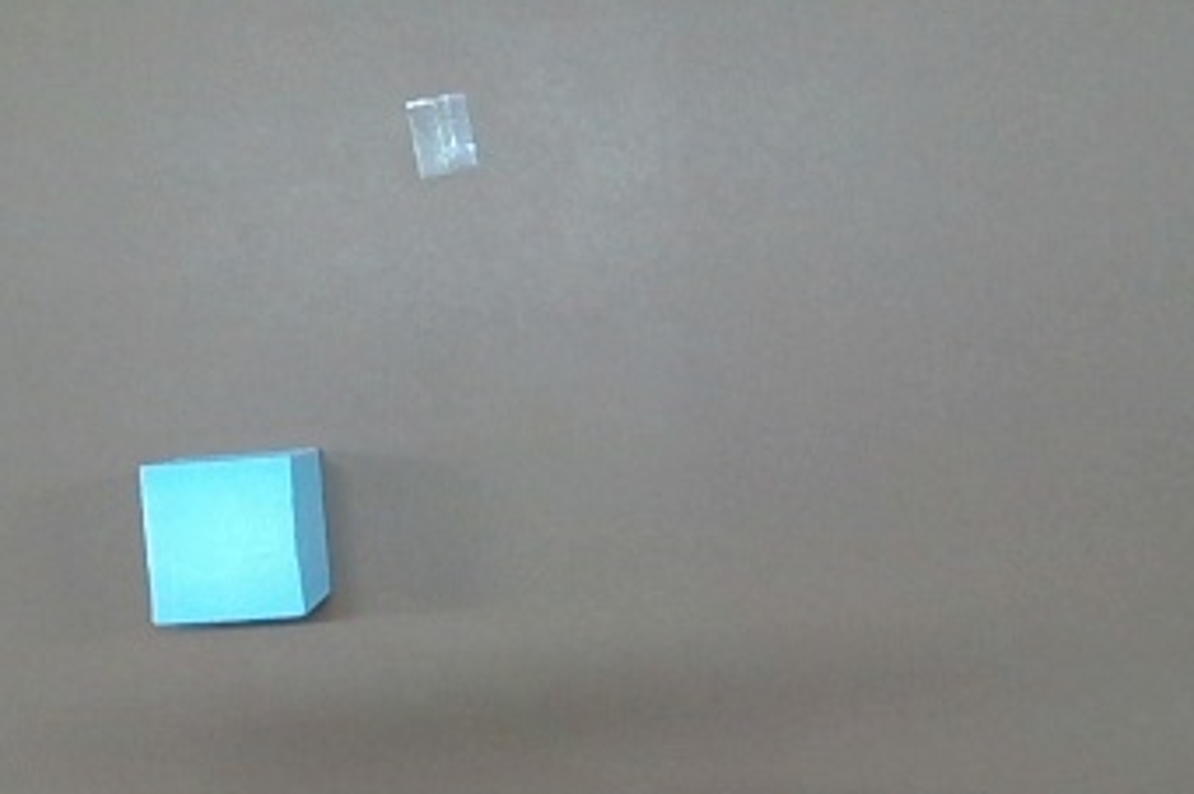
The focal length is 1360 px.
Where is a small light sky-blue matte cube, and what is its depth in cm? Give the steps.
Location: (232, 522)
Endpoints: (229, 455), (242, 619)
Apparent size = sqrt((242 - 229)**2 + (619 - 455)**2) = 165 px
Actual size ~ 6.1 cm
Depth = focal length * actual size / apparent size = 1360 * 6.1 / 165 = 50.3 cm
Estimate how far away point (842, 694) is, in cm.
56.9
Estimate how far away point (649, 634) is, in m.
0.567
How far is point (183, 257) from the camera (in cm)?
54.7
